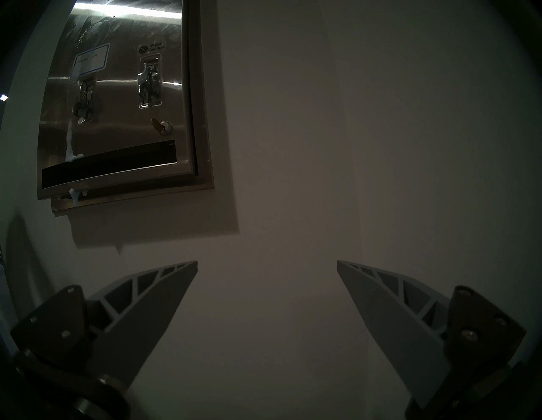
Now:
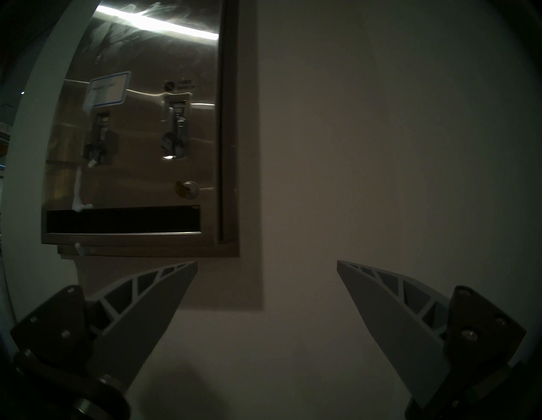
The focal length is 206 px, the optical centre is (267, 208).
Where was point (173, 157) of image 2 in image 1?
[149, 104]
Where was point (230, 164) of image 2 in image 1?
[199, 108]
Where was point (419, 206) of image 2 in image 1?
[365, 135]
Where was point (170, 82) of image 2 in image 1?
[143, 46]
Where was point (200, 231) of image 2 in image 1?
[176, 161]
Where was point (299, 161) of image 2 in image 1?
[259, 104]
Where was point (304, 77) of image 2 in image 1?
[260, 35]
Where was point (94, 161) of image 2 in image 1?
[83, 118]
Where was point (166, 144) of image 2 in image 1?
[143, 93]
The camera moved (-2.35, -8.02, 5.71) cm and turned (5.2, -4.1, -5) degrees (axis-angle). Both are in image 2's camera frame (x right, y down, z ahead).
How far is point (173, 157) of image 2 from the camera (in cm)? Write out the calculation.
In image 1: (149, 104)
Lens distortion: too large to triangulate
Depth ≈ 26.1 cm
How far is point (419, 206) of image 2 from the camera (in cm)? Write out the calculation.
In image 1: (365, 135)
Lens distortion: too large to triangulate
Depth ≈ 29.9 cm
